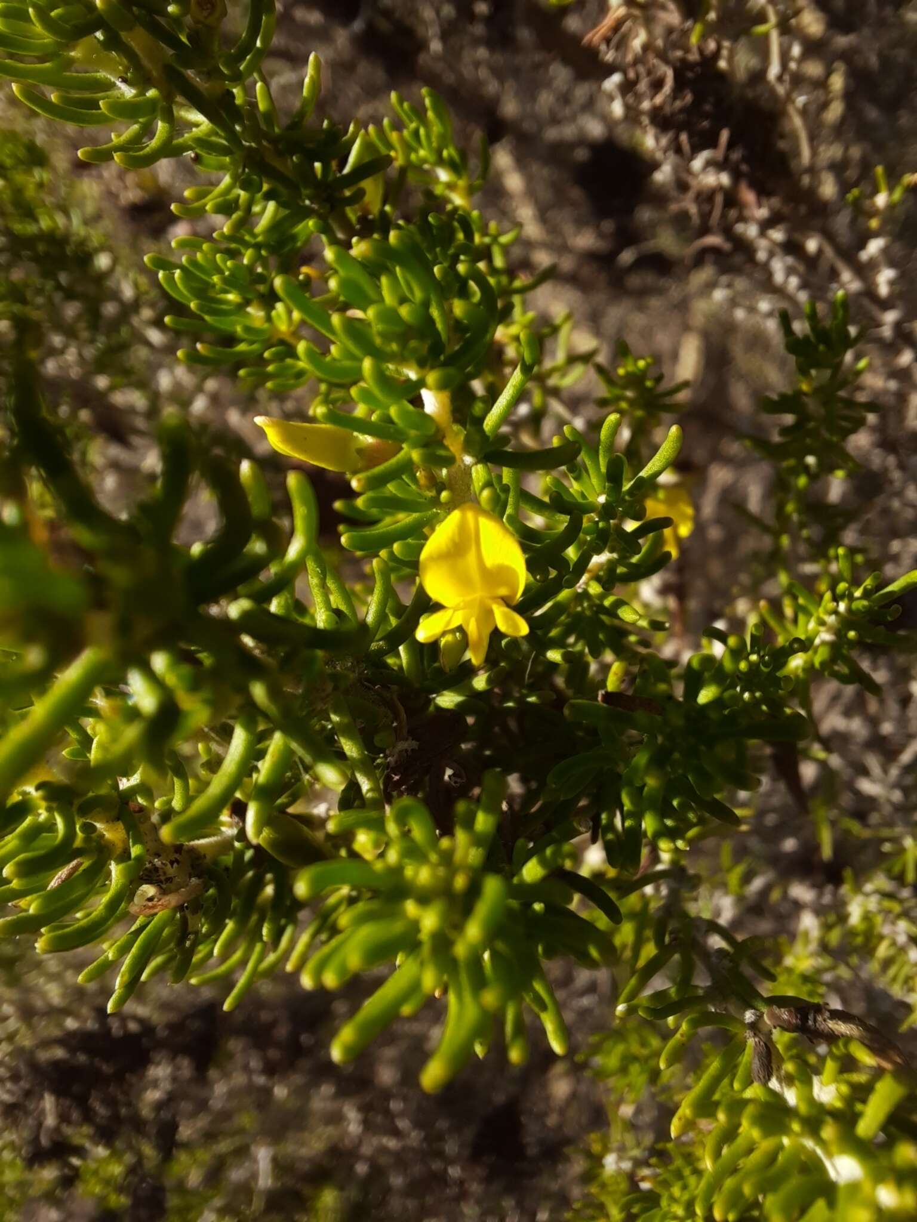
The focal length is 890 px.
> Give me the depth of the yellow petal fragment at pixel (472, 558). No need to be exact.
The yellow petal fragment at pixel (472, 558) appears at a camera distance of 9 cm.
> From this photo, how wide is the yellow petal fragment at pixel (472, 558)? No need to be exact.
A grasp on the yellow petal fragment at pixel (472, 558) requires a jaw opening of about 1 cm.
